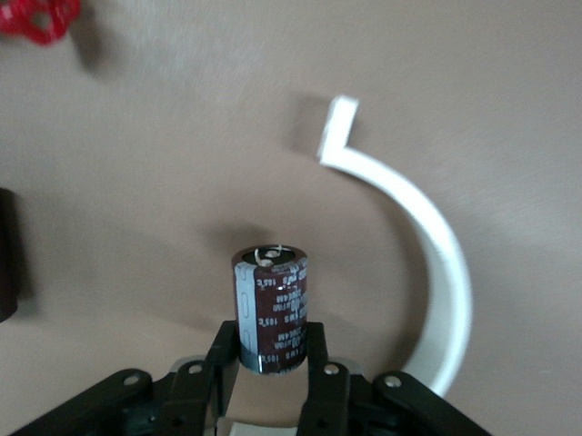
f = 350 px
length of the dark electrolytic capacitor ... 0.052 metres
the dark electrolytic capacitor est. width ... 0.028 metres
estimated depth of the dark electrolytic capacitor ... 0.134 metres
